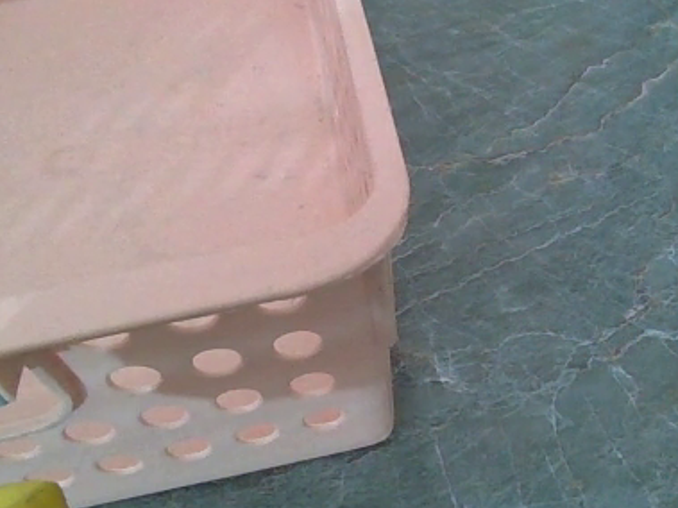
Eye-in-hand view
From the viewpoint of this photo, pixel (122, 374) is 12.3 centimeters away.
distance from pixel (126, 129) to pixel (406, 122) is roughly 10.4 centimeters
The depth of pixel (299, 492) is 16.7 centimeters.
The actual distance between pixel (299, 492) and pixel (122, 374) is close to 6.3 centimeters.
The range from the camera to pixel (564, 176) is 22.3 centimeters.
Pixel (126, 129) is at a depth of 26.8 centimeters.
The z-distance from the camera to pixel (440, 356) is 18.5 centimeters.
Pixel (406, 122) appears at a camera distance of 25.3 centimeters.
